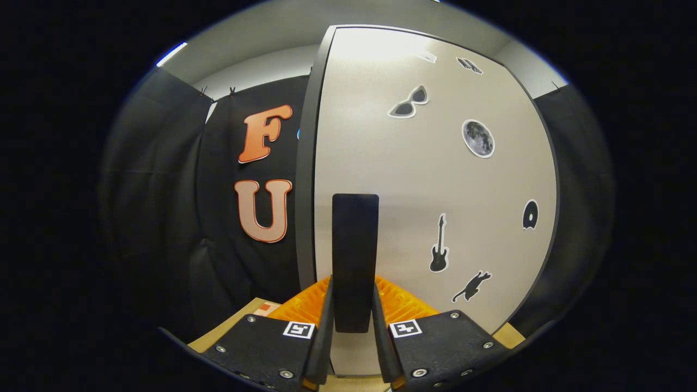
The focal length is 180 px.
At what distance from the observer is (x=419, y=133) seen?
0.533 feet

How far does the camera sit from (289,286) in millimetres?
726

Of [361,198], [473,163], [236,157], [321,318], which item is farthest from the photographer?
[236,157]

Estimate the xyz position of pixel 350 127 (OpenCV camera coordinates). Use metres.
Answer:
(-0.002, -0.089, 0.167)

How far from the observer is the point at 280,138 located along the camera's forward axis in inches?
26.94

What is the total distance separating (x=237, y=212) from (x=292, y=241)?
1.046 feet

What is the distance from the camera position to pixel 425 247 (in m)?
0.16

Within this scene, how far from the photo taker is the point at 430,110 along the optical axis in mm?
161

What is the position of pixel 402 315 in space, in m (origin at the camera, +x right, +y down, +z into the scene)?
(0.028, 0.073, 0.080)

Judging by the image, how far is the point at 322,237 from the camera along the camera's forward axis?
0.17 metres

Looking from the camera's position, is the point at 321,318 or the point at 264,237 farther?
the point at 264,237

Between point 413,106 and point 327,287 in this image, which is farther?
point 413,106

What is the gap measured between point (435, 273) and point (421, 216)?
75 mm

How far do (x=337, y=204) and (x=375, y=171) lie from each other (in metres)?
0.07

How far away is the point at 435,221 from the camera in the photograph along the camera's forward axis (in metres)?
0.16

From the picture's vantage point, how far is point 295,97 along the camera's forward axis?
66.2cm

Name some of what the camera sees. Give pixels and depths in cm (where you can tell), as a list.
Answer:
- guitar [439, 245]: 16.2 cm
- moon [478, 138]
- cat [471, 287]: 16.0 cm
- shoe cabinet door [435, 180]: 16.2 cm

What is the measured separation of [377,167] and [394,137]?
0.04 m
